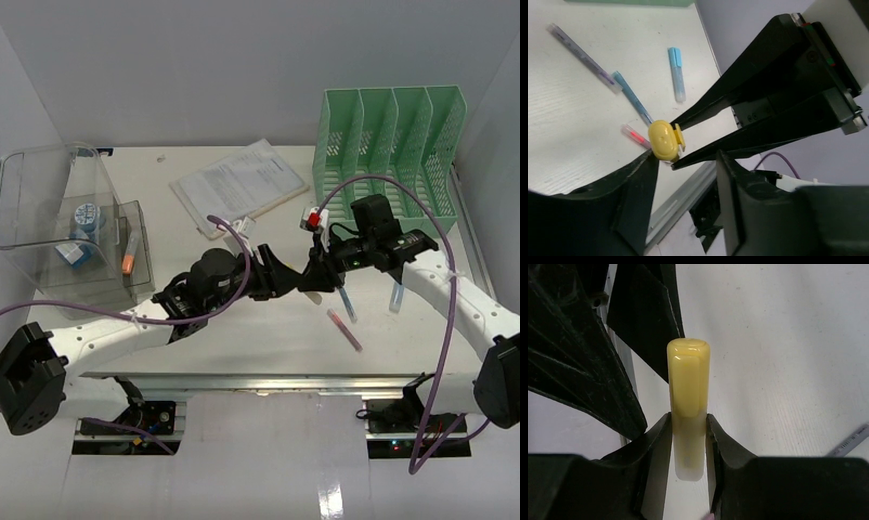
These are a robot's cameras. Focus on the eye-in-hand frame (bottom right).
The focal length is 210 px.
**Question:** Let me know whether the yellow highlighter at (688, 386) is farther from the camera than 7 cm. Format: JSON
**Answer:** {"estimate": true}

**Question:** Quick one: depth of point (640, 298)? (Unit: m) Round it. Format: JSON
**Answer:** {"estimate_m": 0.12}

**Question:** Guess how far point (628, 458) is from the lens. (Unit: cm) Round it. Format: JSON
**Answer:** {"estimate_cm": 7}

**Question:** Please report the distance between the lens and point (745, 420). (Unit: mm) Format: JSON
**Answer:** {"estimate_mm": 298}

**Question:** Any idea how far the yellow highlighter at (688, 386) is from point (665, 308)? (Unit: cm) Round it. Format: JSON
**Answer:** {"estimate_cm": 5}

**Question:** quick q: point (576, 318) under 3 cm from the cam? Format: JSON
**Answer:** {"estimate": false}

